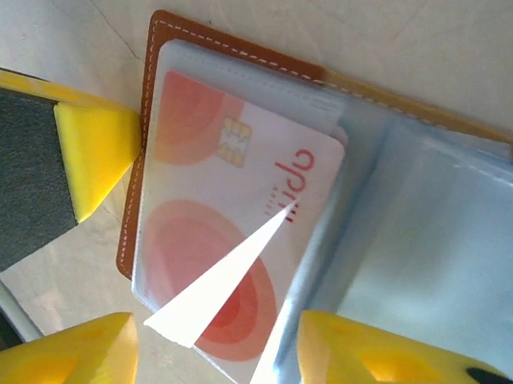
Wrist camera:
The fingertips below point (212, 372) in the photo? no
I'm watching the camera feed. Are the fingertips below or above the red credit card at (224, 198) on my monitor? below
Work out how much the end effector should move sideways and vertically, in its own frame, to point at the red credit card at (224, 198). right 2 mm and up 24 mm
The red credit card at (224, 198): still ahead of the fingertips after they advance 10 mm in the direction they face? yes
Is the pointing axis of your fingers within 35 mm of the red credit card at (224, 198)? yes
